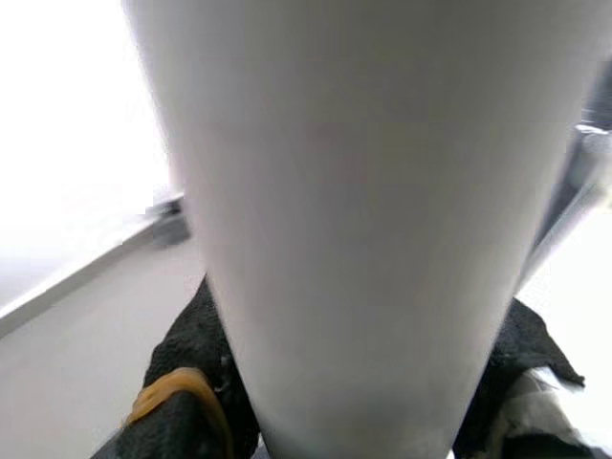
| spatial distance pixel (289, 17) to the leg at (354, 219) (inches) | 0.8 |
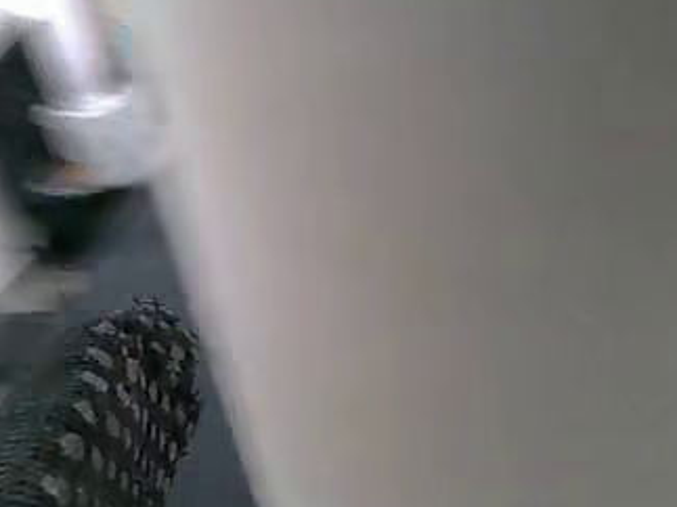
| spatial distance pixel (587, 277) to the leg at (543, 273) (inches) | 0.1 |
